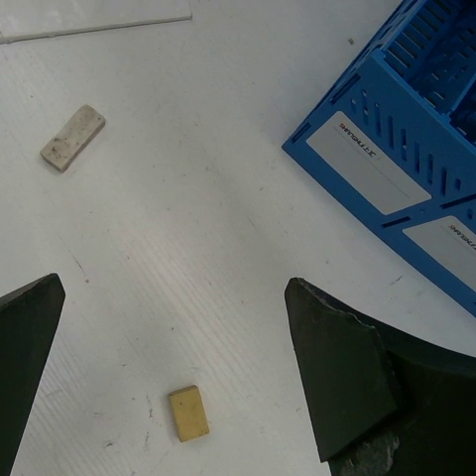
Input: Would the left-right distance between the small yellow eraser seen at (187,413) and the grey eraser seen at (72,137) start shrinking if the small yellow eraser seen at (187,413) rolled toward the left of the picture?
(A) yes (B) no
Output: A
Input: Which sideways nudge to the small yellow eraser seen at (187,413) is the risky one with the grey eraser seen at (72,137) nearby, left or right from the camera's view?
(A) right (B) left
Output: B
